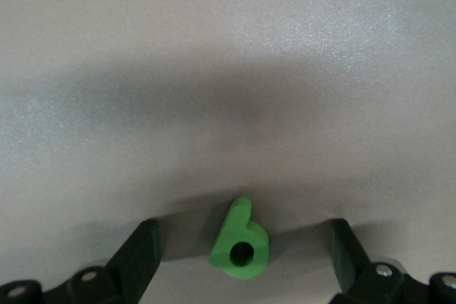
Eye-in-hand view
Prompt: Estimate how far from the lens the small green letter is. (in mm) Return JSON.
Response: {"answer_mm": 145}

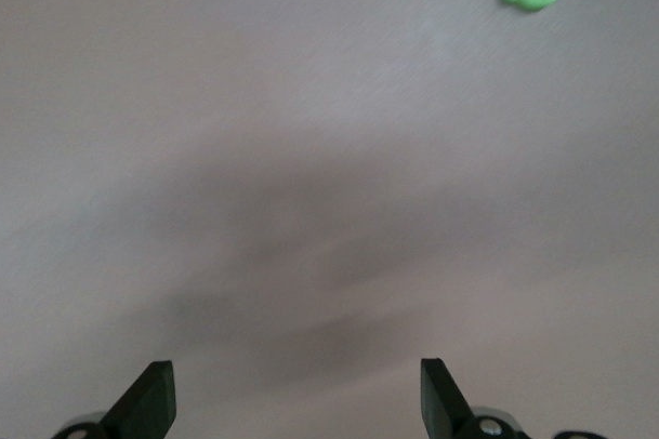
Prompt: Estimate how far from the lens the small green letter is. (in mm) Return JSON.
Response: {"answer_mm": 191}

